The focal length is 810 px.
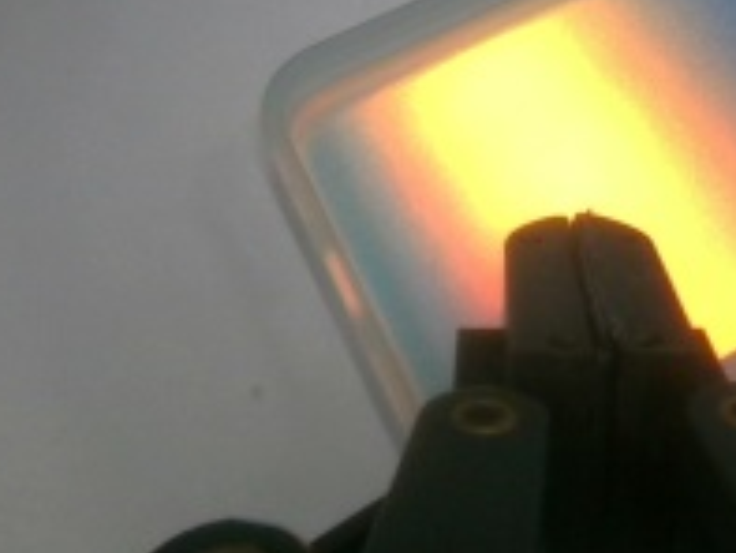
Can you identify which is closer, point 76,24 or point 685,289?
point 685,289

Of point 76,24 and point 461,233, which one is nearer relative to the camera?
point 461,233

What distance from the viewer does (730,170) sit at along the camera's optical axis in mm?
112

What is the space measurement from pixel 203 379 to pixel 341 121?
43 millimetres

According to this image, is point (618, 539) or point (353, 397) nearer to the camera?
point (618, 539)

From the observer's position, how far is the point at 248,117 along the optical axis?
0.130 meters

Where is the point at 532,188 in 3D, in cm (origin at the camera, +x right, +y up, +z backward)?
(2.4, 1.3, -11.7)

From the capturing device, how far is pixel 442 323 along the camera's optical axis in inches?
4.47

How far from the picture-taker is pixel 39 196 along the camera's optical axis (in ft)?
0.433

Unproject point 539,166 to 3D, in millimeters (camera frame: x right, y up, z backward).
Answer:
(26, 16, -118)

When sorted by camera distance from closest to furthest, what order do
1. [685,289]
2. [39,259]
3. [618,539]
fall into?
[618,539], [685,289], [39,259]

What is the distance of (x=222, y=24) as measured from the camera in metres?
0.136

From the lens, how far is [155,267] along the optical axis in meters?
0.125

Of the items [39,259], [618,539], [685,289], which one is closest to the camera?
[618,539]

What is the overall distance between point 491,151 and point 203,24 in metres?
0.053

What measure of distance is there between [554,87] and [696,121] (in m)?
0.022

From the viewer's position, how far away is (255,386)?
0.116 m

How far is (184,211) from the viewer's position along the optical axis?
127mm

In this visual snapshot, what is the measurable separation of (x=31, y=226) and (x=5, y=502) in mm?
40

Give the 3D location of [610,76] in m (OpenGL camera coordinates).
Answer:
(0.038, 0.031, -0.120)

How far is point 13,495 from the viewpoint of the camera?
118 millimetres

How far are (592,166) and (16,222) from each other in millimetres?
87

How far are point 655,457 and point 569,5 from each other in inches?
3.18
